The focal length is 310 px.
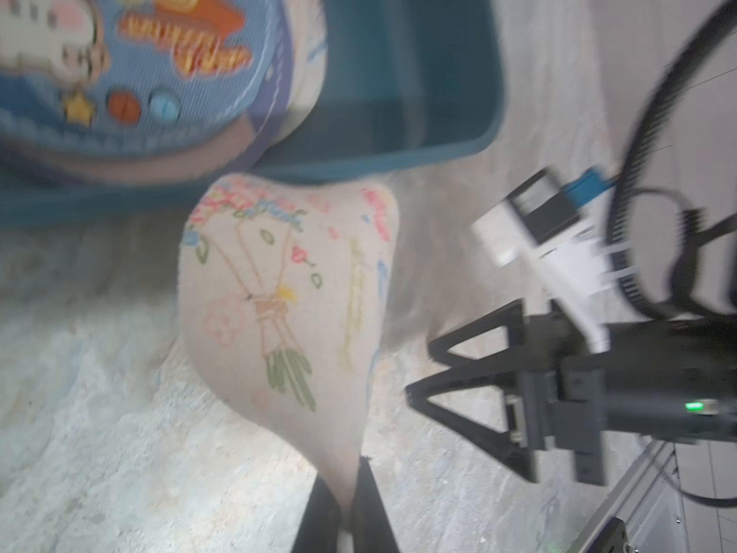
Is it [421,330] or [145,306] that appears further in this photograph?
[421,330]

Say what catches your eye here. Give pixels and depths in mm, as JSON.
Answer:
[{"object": "blue coaster", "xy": [105, 73], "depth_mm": 133}]

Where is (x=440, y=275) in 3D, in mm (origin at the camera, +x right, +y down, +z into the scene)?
(59, 0, 266)

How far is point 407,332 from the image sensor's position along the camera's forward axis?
0.807ft

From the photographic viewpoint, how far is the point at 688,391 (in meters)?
0.154

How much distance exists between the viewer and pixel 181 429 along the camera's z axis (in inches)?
6.30

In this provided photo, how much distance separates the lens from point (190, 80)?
150mm

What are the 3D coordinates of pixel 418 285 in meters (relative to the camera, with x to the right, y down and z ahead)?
(0.040, 0.008, 0.254)

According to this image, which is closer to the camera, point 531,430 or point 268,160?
point 531,430

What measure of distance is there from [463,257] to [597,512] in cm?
37.1

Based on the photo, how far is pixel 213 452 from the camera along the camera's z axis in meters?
0.168

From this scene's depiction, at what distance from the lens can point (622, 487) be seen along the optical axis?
432 millimetres

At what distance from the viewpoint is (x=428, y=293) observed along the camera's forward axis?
0.259 m

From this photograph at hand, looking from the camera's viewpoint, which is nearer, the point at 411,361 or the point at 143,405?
the point at 143,405

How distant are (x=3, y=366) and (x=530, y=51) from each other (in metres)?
0.481

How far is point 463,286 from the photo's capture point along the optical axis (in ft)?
0.924

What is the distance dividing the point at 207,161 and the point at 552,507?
1.477 feet

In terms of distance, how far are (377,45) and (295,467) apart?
11.13 inches
